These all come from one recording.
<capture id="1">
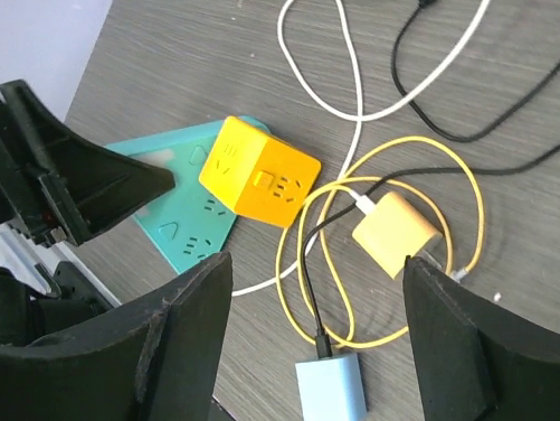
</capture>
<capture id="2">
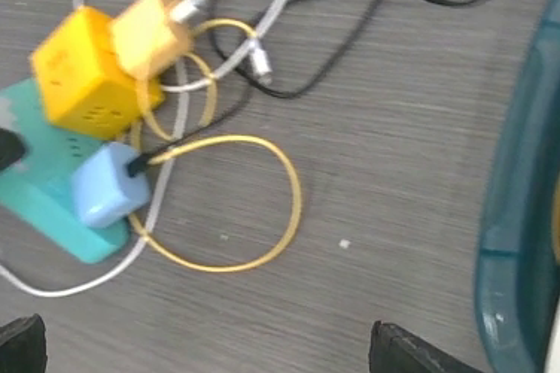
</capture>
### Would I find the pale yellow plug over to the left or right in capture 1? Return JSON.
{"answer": "right"}

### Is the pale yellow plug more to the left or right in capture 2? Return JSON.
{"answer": "left"}

